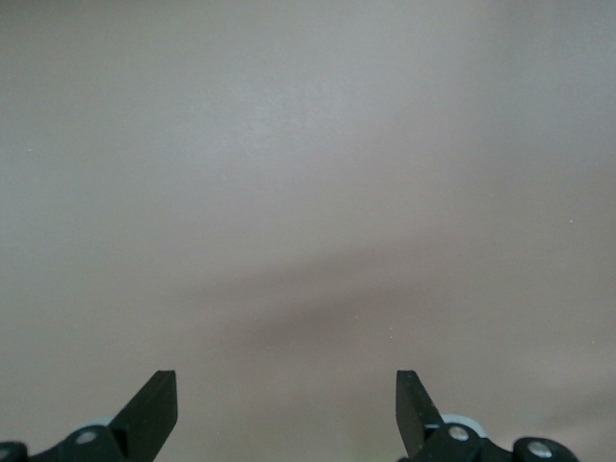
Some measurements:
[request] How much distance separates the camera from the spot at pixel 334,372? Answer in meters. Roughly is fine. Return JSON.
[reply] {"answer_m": 0.63}
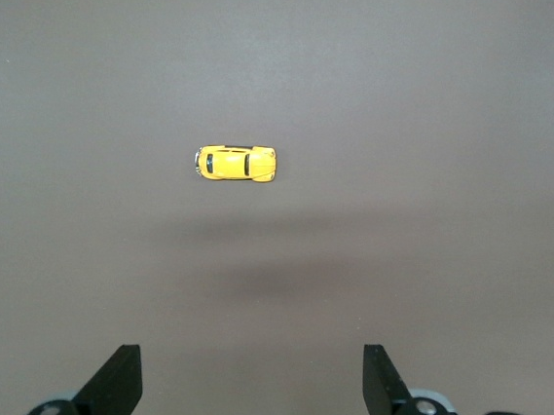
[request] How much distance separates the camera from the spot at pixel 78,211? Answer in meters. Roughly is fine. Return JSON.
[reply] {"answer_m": 0.55}
